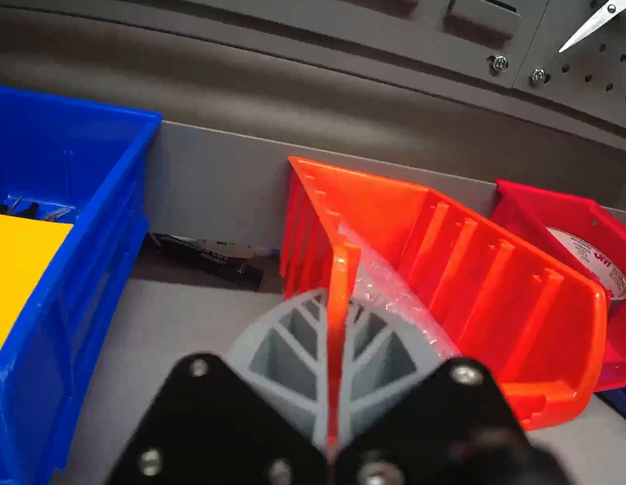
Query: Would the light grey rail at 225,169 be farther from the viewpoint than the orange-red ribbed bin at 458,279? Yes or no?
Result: yes
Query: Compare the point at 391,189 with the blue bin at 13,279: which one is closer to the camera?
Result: the blue bin at 13,279
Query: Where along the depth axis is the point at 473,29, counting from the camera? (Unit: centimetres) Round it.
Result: 22 cm
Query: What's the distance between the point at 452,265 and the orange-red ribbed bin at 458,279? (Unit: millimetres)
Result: 8 mm
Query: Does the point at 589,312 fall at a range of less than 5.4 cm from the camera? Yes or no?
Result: no
